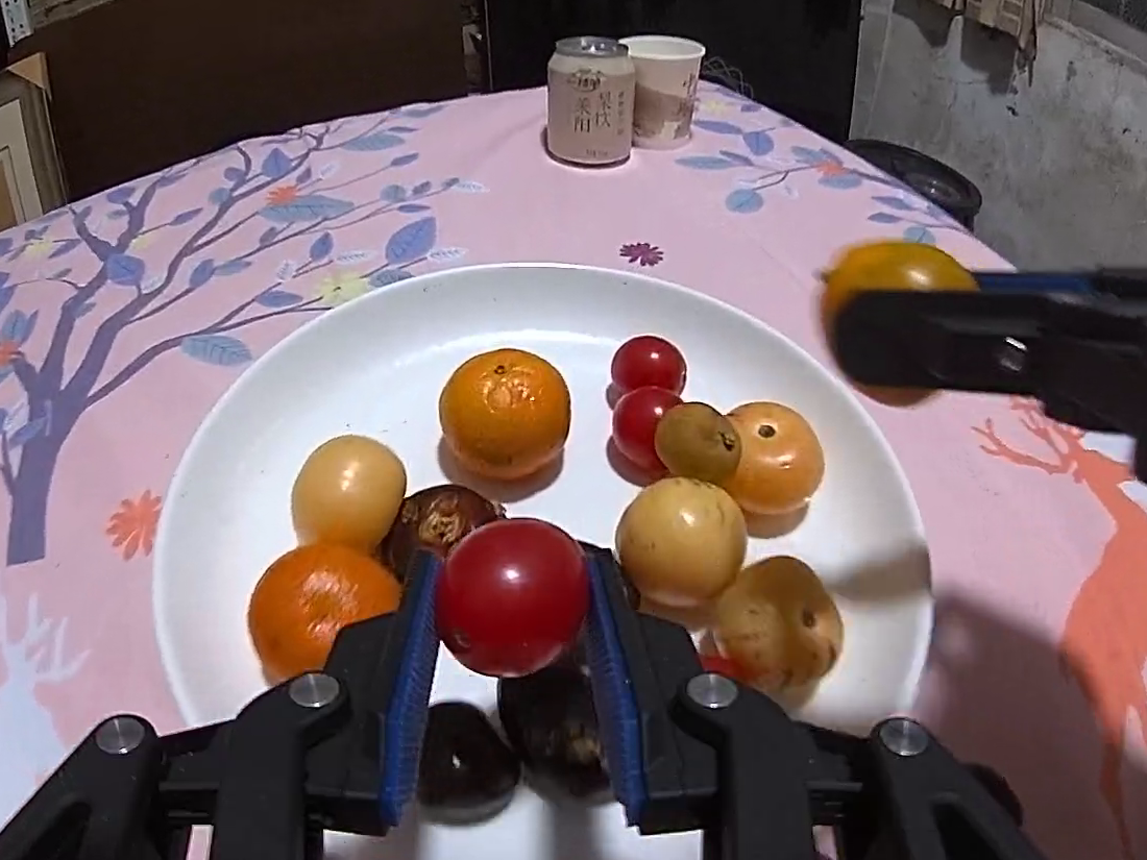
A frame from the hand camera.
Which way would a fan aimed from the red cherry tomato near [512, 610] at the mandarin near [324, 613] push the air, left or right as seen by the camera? Left
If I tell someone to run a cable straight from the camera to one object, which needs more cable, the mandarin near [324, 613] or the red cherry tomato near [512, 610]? The mandarin
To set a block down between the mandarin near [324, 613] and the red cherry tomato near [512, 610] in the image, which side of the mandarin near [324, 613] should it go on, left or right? Right
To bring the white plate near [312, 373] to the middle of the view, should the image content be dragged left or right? Right
